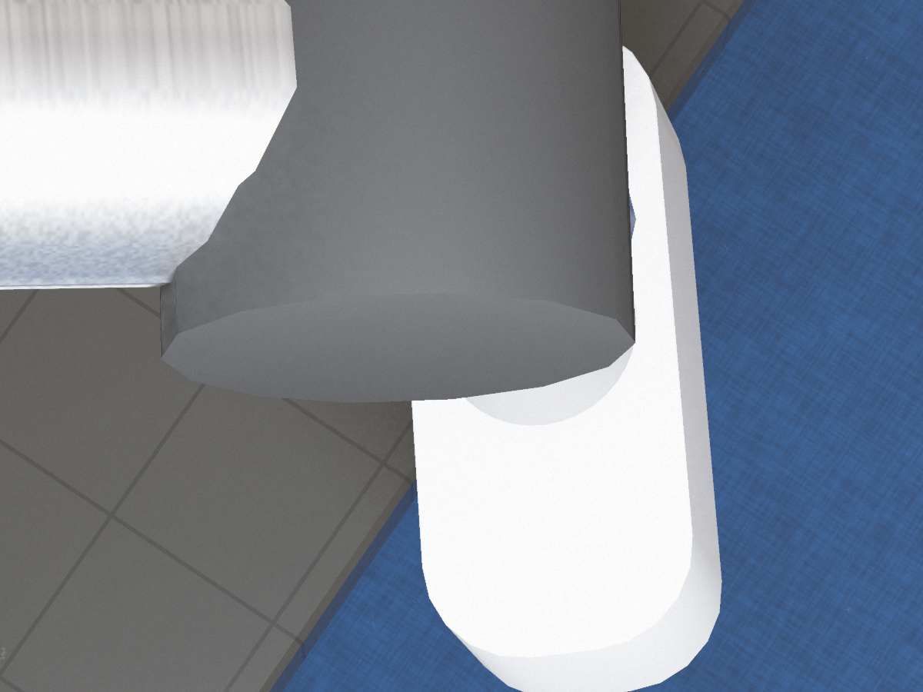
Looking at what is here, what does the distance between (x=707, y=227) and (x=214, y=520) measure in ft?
2.682

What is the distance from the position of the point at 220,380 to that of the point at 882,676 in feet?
3.714

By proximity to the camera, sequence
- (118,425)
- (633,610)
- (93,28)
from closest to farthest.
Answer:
(93,28) → (633,610) → (118,425)

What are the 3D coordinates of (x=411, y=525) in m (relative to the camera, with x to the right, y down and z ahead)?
(-0.022, 0.079, 1.870)

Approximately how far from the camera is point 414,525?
1870mm

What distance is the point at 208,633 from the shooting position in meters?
1.103

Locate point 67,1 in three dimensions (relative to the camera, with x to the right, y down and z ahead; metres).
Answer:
(-0.065, -0.057, 0.702)

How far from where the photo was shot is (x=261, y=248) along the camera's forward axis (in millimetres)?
707

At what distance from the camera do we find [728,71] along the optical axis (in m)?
1.919

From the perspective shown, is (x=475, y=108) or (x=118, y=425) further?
(x=118, y=425)

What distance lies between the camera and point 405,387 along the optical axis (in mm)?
766

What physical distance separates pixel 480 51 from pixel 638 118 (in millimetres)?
177

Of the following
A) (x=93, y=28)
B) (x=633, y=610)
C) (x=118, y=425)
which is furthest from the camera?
(x=118, y=425)

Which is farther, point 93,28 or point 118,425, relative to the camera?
point 118,425

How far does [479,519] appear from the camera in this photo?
0.867 metres

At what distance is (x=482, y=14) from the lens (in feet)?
2.339

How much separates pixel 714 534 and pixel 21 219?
0.233 meters

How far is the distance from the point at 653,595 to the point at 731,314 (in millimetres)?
1043

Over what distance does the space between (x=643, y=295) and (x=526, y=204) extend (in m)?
0.168

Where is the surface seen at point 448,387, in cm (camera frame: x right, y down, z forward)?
(-0.2, 0.8, 76.7)

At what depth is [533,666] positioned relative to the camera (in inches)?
34.06

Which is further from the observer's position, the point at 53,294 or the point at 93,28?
the point at 53,294

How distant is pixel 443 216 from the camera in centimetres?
70.2
